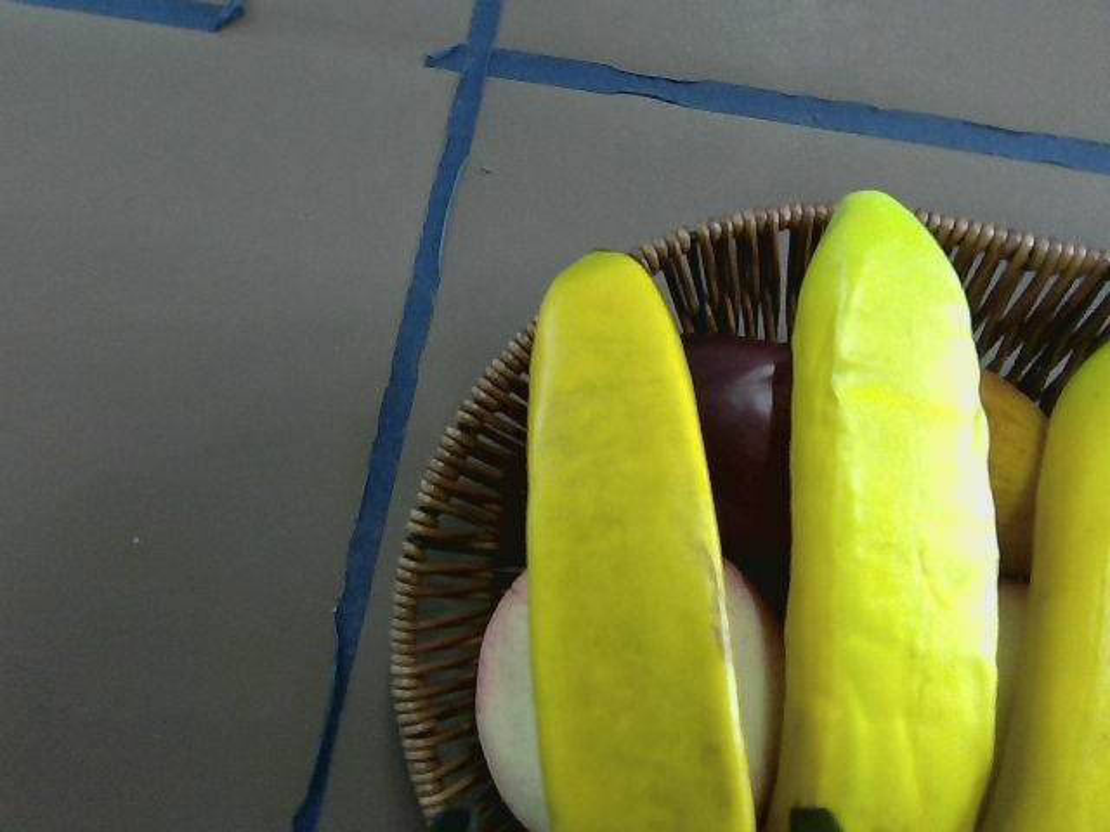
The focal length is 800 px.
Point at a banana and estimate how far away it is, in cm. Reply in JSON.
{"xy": [637, 715], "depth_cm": 14.3}
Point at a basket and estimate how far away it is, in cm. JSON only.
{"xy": [731, 273], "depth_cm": 22.3}
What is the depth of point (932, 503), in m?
0.15
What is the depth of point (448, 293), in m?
0.27
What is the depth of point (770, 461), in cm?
18.6
